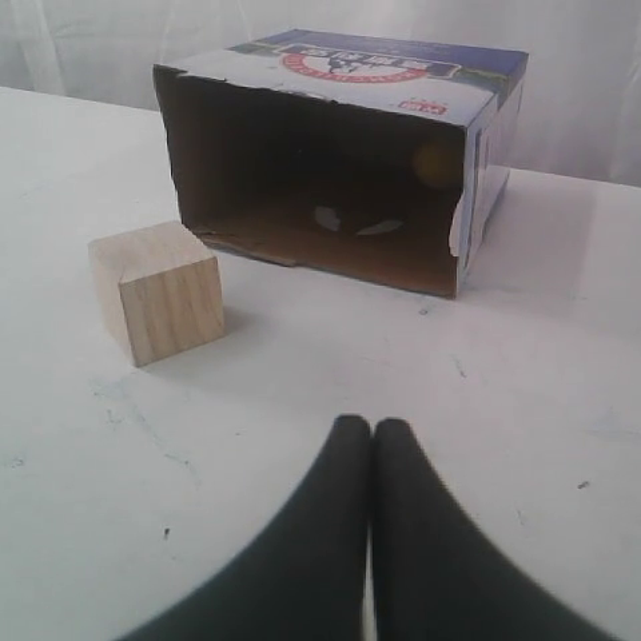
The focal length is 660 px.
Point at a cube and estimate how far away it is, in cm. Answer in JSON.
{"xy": [155, 274], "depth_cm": 38.2}
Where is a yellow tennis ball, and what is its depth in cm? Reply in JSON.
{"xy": [434, 172], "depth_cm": 65.7}
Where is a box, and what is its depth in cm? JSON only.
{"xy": [342, 154], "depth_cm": 68.8}
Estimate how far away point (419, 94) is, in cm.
45.9
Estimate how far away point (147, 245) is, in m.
0.411
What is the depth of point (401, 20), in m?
0.735
